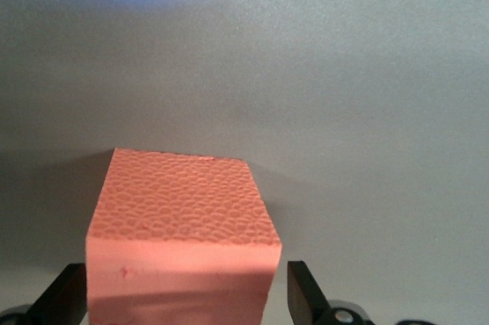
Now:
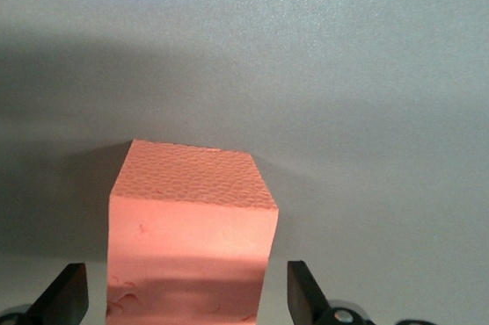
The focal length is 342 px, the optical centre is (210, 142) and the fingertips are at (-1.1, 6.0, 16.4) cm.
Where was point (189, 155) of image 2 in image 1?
[179, 169]
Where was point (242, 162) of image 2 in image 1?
[238, 174]
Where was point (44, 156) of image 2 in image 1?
[16, 169]
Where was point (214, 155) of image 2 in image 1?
[206, 167]
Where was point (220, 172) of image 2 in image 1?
[214, 192]
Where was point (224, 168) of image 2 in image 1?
[219, 185]
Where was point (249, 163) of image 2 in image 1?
[246, 176]
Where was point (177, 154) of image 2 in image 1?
[165, 167]
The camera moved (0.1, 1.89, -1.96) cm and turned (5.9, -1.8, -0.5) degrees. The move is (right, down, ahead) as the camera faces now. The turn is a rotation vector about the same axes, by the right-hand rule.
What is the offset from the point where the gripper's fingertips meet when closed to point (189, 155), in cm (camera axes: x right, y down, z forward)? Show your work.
In image 1: (179, 169)
Lens distortion: small
Without the rotation = (179, 169) rotated by (-5.9, 1.8, 0.5) degrees = (189, 205)
Shift in y = 205 - 155 = 50 px
Pixels from centre = 205 - 142 = 63 px
Depth = (focal length * move down - pixels from centre * move ahead) / shift = (342 * 1.89 - 63 * (-1.96)) / 50 = (646.38 - (-123.48)) / 50 = 769.86 / 50 = 15.4 cm
Right of the camera = (x - centre x) * depth / focal length = (189 - 210) * 15.4 / 342 = -0.9 cm
Down from the camera = (y - centre y) * depth / focal length = (155 - 142) * 15.4 / 342 = 0.6 cm
From the fingertips = (right, down, depth) - fingertips = (-0.9, 0.6, 15.4) - (-1.1, 6.0, 16.4) = (0.2, -5.4, -1.0) cm
Between the fingers? no
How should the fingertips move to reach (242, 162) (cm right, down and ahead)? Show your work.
In image 1: (238, 174)
Lens distortion: small
Without the rotation = (238, 174) rotated by (-5.9, 1.8, 0.5) degrees = (249, 210)
Shift in y = 210 - 162 = 48 px
Pixels from centre = 210 - 142 = 68 px
Depth = (focal length * move down - pixels from centre * move ahead) / shift = (342 * 1.89 - 68 * (-1.96)) / 48 = (646.38 - (-133.28)) / 48 = 779.66 / 48 = 16.2 cm
Right of the camera = (x - centre x) * depth / focal length = (242 - 210) * 16.2 / 342 = 1.5 cm
Down from the camera = (y - centre y) * depth / focal length = (162 - 142) * 16.2 / 342 = 0.9 cm
From the fingertips = (right, down, depth) - fingertips = (1.5, 0.9, 16.2) - (-1.1, 6.0, 16.4) = (2.6, -5.1, -0.2) cm
Between the fingers? no
